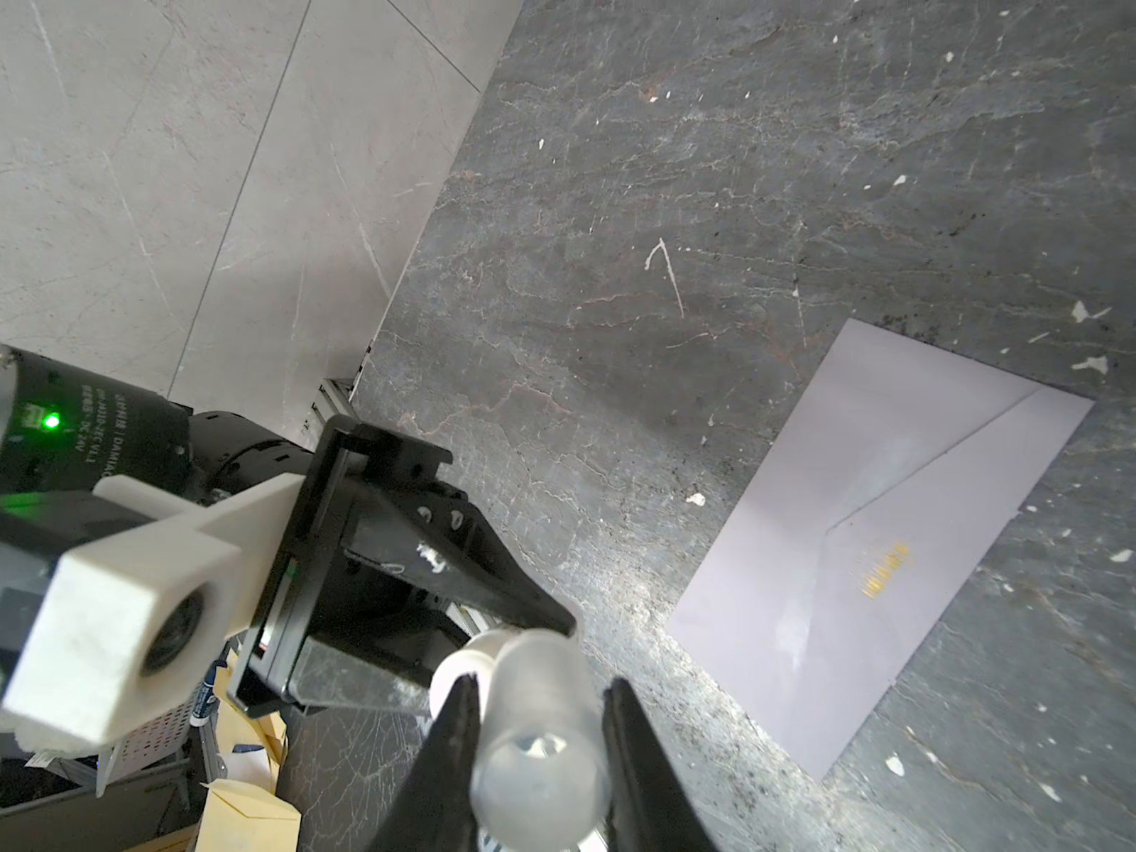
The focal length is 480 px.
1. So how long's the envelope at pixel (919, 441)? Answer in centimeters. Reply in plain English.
Approximately 21.9 cm.
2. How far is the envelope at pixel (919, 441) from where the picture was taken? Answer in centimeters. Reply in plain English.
The depth is 25.4 cm.
